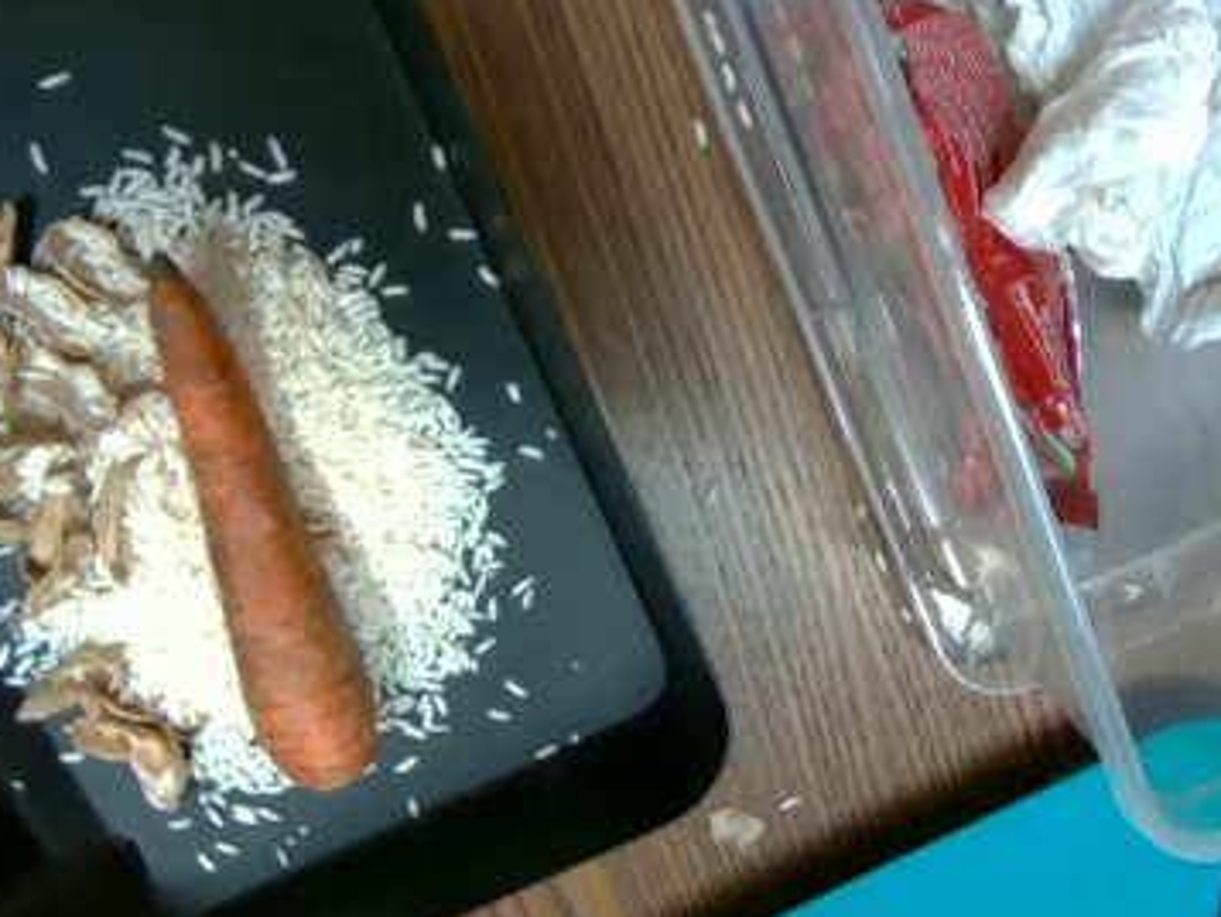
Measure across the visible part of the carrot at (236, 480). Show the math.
Actual size ~ 12.7 cm
Edges: (162, 259), (338, 785)
Size in pixels = sqrt((338 - 162)**2 + (785 - 259)**2) = 555 px
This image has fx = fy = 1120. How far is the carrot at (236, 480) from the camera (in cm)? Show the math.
Distance = focal length * actual size / size in pixels = 1120 * 12.7 / 555 = 25.6 cm
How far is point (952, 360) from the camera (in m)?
0.196
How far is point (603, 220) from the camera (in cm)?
27.0
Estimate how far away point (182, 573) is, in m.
0.264
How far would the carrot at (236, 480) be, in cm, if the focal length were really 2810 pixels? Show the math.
Distance = focal length * actual size / size in pixels = 2810 * 12.7 / 555 = 64.3 cm
